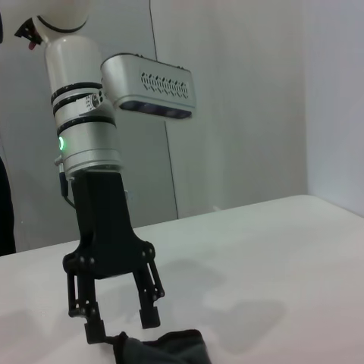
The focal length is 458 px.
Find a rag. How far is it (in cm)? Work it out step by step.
Position in the image: (161, 349)
Opposite edges: (113, 346), (205, 346)
Span in pixels = 205 - 113 = 92 px
Physical span ≈ 8.8 cm
Distance = focal length × physical span / span in pixels = 458 × 8.8 / 92 = 43.8 cm
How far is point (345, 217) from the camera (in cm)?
72.8
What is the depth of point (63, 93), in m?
0.449
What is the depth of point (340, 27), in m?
0.696
